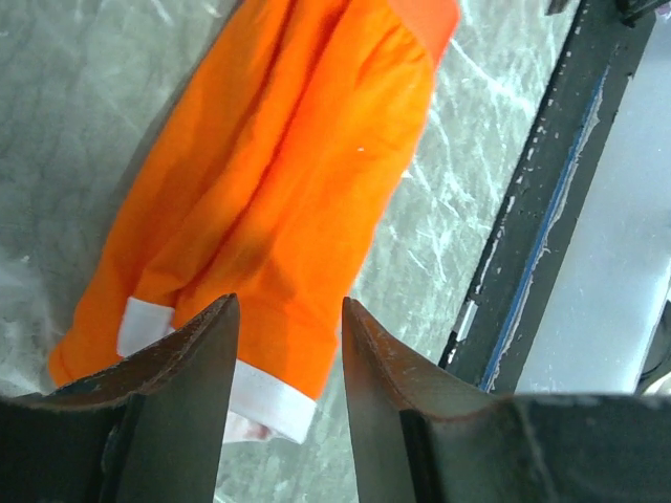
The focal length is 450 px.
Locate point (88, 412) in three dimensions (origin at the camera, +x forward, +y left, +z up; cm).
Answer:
(4.6, 2.6, -1.7)

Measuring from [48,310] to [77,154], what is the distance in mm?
53

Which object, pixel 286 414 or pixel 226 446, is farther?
pixel 226 446

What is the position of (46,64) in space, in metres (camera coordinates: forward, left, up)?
(0.131, 0.087, 0.057)

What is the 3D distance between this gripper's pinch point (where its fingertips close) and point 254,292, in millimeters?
30

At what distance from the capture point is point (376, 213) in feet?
0.674

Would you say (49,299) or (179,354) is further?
(49,299)

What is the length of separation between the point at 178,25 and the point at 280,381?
13.8 cm

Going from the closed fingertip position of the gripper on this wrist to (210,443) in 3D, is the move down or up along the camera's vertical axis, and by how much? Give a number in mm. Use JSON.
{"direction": "down", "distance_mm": 25}

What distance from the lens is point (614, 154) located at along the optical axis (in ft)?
1.469

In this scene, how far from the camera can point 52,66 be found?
132 mm

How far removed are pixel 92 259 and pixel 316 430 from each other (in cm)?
15.3

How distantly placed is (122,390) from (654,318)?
0.824 m

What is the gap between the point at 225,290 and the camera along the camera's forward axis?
0.533 feet

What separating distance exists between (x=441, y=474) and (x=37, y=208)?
14.2cm

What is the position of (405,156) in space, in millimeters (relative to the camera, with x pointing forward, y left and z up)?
(205, -31, 42)

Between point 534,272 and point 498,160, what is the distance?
11.3 centimetres

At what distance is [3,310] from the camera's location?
135 millimetres

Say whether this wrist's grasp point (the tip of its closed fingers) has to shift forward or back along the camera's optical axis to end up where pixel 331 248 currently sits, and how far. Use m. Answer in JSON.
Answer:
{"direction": "forward", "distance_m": 0.045}

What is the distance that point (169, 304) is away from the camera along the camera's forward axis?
5.92 inches

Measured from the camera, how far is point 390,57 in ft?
0.604

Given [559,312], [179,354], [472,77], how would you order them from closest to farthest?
1. [179,354]
2. [472,77]
3. [559,312]

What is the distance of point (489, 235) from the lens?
32.8cm

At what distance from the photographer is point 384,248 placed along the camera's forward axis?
25.4cm

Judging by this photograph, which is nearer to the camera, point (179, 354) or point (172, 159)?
point (179, 354)

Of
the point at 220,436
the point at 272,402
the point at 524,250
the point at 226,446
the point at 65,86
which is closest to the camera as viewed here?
the point at 220,436

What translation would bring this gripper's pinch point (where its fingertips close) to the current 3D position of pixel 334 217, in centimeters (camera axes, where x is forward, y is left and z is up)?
(4.2, -1.5, 3.3)
